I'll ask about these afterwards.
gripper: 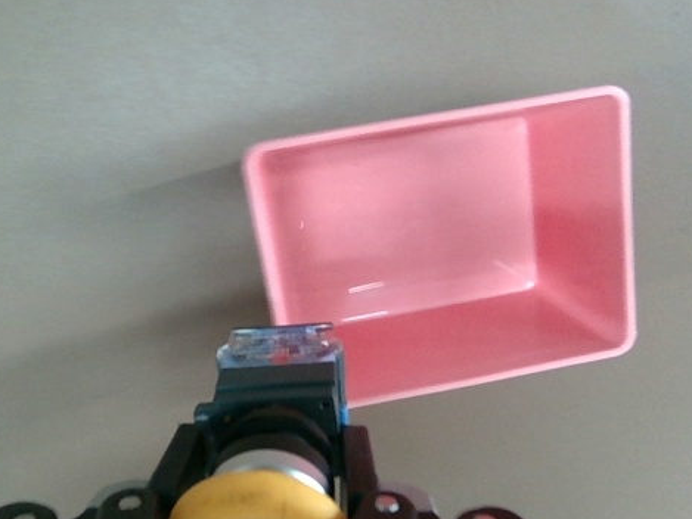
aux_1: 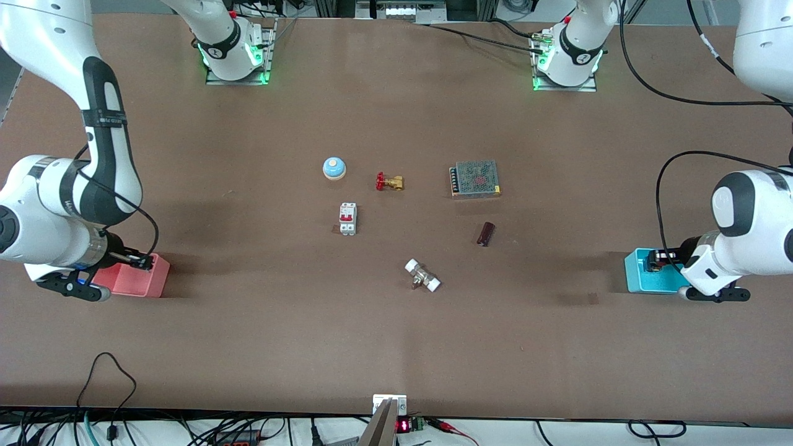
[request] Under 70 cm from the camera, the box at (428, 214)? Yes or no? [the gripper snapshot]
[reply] Yes
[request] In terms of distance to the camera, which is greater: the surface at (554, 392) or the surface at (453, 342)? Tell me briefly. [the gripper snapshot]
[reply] The farther one is the surface at (554, 392).
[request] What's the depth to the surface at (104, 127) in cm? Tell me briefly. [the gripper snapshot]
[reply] Looks like 25.8 cm.
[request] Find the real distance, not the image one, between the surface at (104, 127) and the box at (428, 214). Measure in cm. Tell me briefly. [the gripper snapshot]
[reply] It comes to 16.2 cm.
